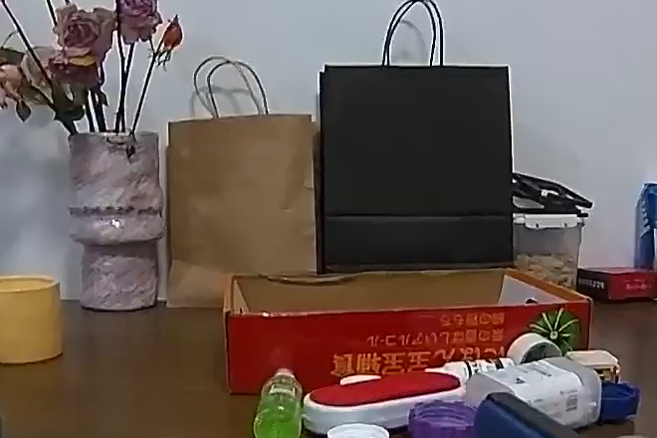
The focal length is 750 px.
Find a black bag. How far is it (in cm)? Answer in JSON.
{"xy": [417, 142], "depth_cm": 95.7}
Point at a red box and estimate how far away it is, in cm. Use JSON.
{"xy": [378, 323], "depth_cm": 60.6}
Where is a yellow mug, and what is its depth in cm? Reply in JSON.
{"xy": [7, 323], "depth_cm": 71.0}
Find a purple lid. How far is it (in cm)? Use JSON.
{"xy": [444, 425], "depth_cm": 47.3}
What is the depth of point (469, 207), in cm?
95.3
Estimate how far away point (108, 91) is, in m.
1.07
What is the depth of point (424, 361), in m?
0.61
